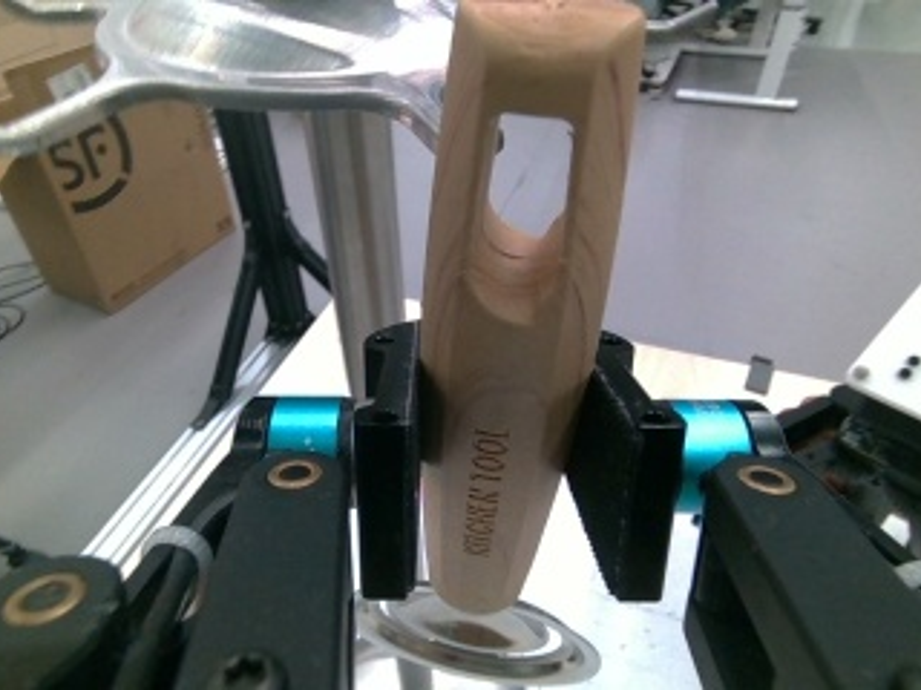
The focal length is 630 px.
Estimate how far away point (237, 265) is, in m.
1.908
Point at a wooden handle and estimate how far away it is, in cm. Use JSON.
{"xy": [548, 53], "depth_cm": 7.0}
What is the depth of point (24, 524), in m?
1.234
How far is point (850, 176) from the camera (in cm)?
217.0
